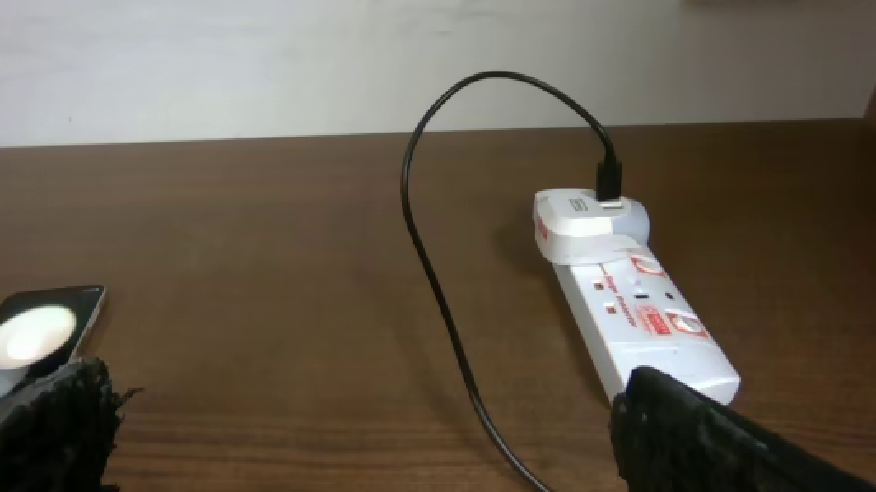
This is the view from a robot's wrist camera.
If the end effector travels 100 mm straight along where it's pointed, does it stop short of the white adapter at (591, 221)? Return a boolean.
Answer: true
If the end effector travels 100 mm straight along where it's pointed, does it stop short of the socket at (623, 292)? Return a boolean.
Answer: true
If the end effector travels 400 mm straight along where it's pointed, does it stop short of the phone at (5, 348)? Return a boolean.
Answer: false
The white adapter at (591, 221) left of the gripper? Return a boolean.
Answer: false
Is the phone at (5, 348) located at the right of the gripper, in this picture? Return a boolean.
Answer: false
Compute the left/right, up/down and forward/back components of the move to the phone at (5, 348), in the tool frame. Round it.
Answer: left by 9 in / down by 6 in / forward by 8 in
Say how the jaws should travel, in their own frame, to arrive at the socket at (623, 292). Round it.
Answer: right by 6 in / down by 5 in / forward by 8 in
